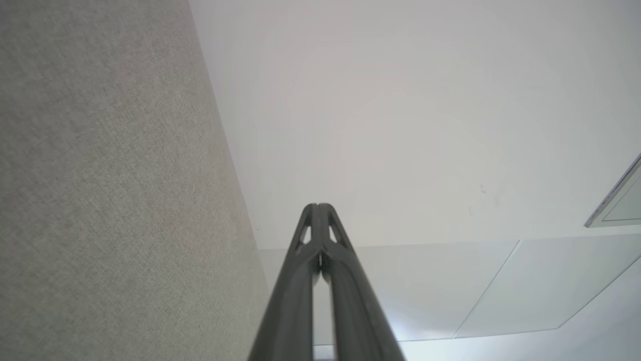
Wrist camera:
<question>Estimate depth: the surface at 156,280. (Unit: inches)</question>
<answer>Roughly 8.5 in.</answer>
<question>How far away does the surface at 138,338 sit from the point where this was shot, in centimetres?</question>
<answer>Roughly 19.4 cm.</answer>
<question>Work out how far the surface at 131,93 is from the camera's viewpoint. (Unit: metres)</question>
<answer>The surface at 131,93 sits about 0.204 m away.</answer>
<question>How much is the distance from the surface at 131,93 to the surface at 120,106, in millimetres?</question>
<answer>Close to 19 mm.</answer>
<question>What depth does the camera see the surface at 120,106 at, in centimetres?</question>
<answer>Estimated at 19.2 cm.</answer>
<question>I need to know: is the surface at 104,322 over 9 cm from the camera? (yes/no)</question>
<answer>Yes</answer>
